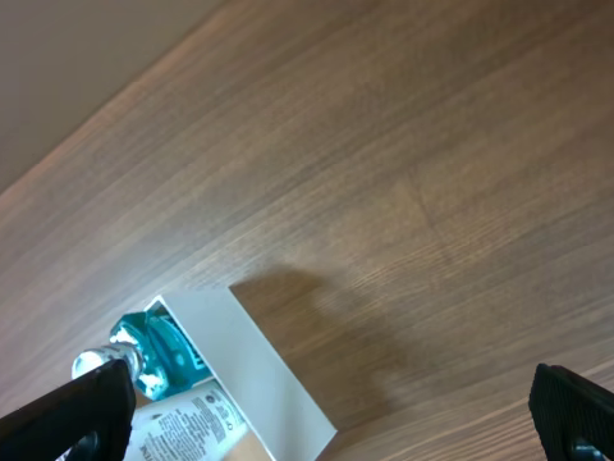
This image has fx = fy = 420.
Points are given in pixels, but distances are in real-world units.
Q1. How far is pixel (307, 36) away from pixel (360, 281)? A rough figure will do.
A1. 27 cm

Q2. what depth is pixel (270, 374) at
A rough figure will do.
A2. 40 cm

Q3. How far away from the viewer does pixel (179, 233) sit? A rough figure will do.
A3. 49 cm

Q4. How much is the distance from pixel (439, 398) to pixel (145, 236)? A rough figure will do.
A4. 37 cm

